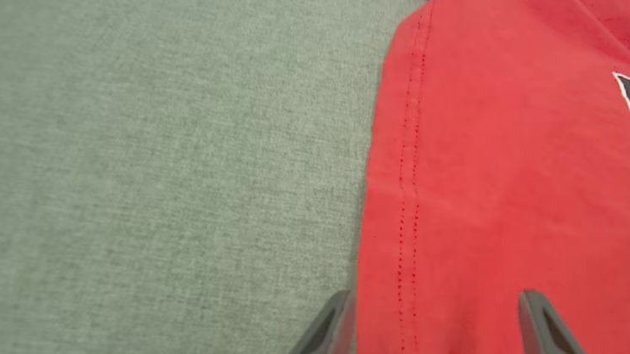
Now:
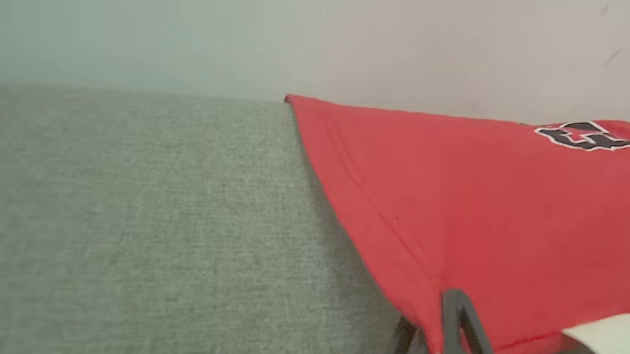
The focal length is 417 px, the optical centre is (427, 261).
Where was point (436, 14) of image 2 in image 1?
out of view
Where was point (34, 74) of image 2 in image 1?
out of view
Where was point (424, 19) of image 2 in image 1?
out of view
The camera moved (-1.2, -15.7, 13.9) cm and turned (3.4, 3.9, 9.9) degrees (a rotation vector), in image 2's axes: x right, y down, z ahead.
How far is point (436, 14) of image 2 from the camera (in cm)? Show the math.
Same point in image 1: out of view, so can't triangulate
Estimated depth ~ 29.6 cm
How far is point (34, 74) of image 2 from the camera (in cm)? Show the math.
Same point in image 1: out of view, so can't triangulate
Estimated depth ~ 25.9 cm
